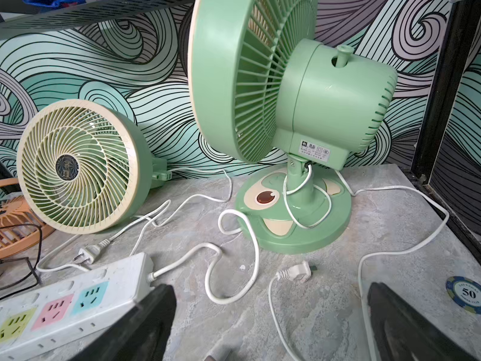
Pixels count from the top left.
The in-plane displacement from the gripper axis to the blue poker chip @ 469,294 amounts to 9 in right and 5 in down.
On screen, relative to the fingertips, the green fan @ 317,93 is higher.
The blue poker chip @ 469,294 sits 12 in from the gripper's fingertips.
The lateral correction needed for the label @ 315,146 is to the right.
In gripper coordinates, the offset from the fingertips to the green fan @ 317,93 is 2 in right, 3 in up and 7 in forward.
